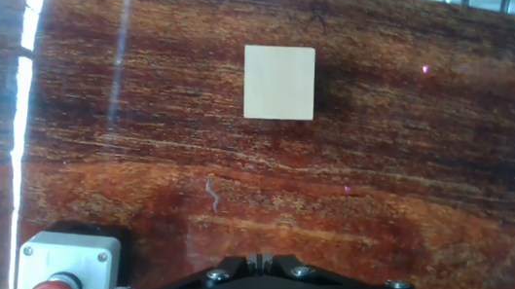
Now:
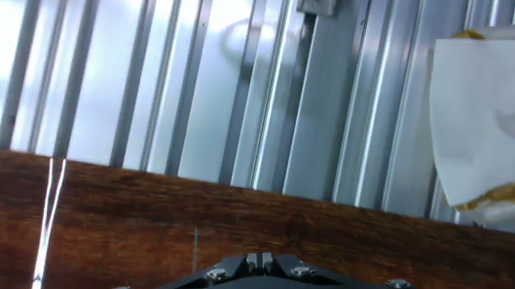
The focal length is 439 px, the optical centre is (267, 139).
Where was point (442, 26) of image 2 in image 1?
out of view
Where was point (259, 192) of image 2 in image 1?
out of view
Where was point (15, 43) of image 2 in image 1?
out of view
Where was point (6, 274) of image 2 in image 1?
[98, 40]
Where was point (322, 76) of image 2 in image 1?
out of view
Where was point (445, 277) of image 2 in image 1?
[438, 45]
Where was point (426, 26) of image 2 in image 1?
out of view
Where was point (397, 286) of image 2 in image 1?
on the gripper
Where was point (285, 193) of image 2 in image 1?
out of view
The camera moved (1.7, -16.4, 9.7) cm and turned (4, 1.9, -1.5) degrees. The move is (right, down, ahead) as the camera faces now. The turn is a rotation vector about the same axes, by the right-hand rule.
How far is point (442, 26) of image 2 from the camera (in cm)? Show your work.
Same point in image 1: out of view, so can't triangulate
Depth by eye ≈ 34.6 cm
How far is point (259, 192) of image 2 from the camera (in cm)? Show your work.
Same point in image 1: out of view, so can't triangulate
Depth by eye ≈ 33.0 cm
